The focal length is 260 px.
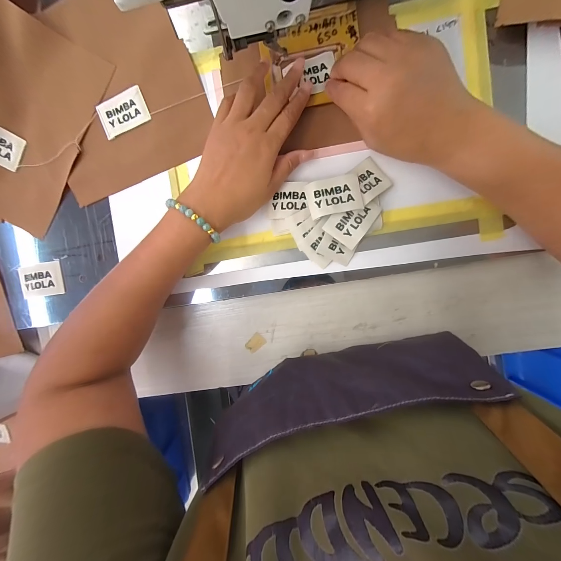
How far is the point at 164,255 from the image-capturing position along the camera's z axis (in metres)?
0.237

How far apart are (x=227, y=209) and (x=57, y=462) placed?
0.794 feet

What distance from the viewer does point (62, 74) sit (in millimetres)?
293

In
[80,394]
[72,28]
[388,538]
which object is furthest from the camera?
[72,28]

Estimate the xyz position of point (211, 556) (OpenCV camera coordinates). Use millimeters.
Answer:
(-42, 169, 158)

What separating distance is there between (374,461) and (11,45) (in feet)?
1.810

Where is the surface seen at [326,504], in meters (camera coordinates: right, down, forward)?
(0.029, 0.144, 0.167)

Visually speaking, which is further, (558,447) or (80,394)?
(80,394)

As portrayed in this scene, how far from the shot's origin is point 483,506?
15.4 cm

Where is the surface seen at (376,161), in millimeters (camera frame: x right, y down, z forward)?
(107, -133, 288)

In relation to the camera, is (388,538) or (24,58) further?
(24,58)

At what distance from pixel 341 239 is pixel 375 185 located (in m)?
0.068

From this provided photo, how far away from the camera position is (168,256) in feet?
0.790

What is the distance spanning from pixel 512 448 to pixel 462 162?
22.3 centimetres

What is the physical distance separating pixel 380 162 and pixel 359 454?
283 millimetres

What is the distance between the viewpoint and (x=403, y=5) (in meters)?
0.270

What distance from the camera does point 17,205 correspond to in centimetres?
31.4

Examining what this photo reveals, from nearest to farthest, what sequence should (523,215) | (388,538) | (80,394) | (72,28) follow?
(388,538), (80,394), (523,215), (72,28)

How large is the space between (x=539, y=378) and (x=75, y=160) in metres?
0.856

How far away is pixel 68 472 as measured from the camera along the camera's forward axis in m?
0.183

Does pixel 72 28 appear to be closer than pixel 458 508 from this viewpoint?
No

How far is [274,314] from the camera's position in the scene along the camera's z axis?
325mm

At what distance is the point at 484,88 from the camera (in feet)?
0.899
